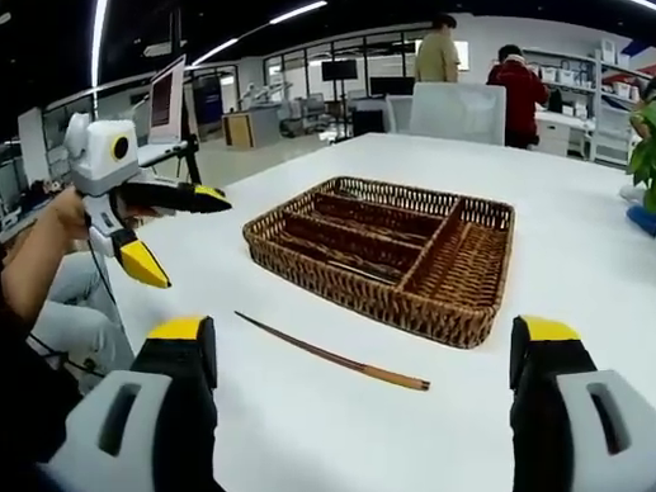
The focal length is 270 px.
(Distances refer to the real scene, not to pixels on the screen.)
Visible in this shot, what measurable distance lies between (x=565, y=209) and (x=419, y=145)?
0.622 meters

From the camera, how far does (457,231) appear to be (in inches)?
15.64

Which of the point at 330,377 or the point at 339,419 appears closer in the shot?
the point at 339,419

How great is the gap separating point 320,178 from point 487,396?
2.058 feet

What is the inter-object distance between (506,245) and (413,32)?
547.7 centimetres

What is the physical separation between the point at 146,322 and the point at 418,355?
0.340 metres

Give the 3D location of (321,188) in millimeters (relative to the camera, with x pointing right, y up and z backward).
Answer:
(-13, 112, -514)

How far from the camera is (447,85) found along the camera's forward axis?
945mm

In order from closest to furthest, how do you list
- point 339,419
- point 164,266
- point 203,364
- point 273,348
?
point 203,364 < point 339,419 < point 273,348 < point 164,266

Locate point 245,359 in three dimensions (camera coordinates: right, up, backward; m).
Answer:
(-0.087, -0.119, -0.254)

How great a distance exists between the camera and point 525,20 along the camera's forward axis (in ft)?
7.679

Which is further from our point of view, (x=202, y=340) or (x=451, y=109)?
(x=451, y=109)

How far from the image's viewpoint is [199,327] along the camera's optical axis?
0.101 metres

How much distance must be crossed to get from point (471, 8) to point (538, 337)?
17.936ft

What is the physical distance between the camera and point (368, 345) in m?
0.259

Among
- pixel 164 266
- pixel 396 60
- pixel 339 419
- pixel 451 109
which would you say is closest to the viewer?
pixel 339 419

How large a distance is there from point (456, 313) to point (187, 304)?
327mm

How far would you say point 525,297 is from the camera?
266 millimetres

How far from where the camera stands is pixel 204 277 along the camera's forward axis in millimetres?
383

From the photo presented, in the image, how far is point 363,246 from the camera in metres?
0.364

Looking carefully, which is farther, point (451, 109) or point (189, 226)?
point (451, 109)

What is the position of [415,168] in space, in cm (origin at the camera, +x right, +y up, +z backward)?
(24.5, 21.7, -70.5)

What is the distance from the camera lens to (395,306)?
0.260 metres
